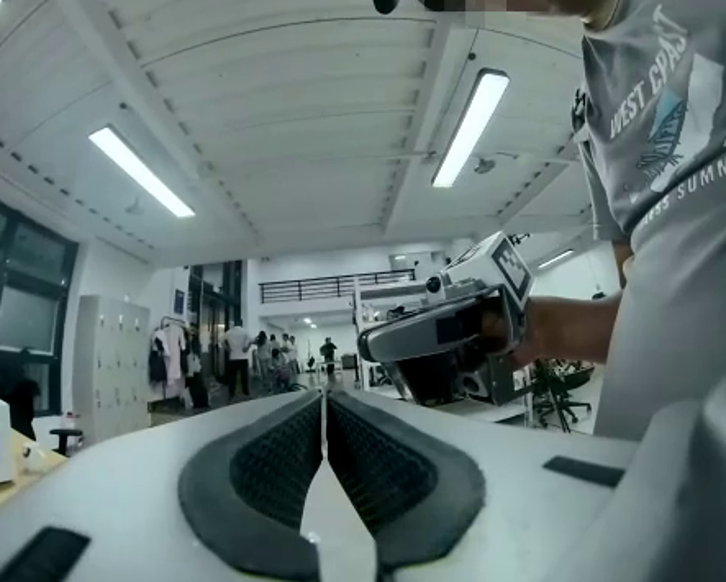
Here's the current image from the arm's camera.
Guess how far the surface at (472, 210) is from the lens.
Roughly 3.54 m.
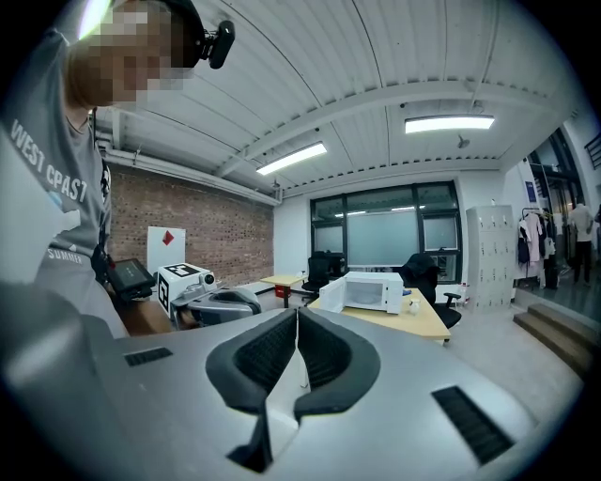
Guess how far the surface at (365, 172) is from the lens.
Roughly 2.87 m.
